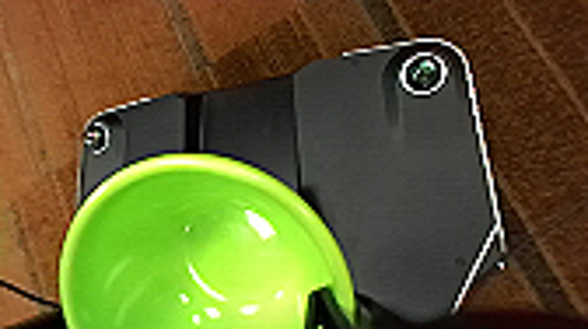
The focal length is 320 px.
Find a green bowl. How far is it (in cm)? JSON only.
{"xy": [201, 246], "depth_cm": 16.1}
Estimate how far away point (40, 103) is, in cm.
99.1
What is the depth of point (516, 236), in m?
0.605
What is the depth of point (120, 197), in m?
0.141
